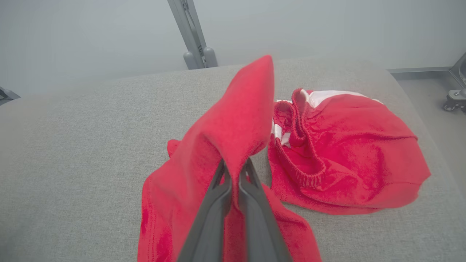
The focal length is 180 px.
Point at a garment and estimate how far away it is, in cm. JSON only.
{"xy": [348, 166], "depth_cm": 18.9}
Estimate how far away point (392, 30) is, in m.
0.539
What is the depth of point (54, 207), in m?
0.256
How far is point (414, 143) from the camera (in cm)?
17.9
